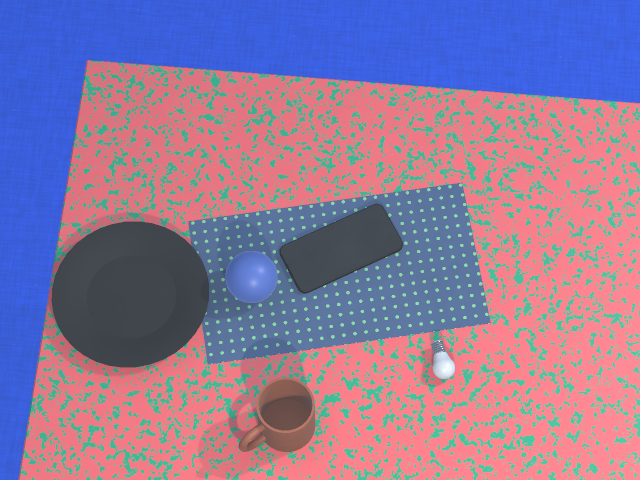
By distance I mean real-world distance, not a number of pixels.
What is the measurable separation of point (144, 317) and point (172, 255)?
90 millimetres

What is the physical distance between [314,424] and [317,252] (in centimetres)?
24.0

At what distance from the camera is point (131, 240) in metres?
2.405

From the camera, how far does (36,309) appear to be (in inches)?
124.04

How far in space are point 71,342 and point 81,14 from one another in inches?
46.40

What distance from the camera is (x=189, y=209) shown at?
243.5cm

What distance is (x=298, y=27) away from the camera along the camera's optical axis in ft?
11.053

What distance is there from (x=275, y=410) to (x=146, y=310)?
0.704 ft

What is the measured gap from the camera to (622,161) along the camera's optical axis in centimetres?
245.9

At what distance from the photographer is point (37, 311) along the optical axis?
3149 mm

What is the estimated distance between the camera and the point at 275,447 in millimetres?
2292

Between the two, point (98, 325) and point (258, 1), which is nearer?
point (98, 325)

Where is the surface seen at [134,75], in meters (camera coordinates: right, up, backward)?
(-0.253, 0.224, -2.516)

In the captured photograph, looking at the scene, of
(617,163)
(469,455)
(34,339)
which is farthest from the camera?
(34,339)

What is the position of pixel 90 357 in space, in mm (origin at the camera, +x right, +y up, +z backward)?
(-290, -148, -2336)

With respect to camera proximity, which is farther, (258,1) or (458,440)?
(258,1)

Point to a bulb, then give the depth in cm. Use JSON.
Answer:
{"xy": [442, 361], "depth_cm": 231.8}

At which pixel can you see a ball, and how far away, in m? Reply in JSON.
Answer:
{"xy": [251, 276], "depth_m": 2.326}

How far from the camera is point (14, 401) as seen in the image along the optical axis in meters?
3.085
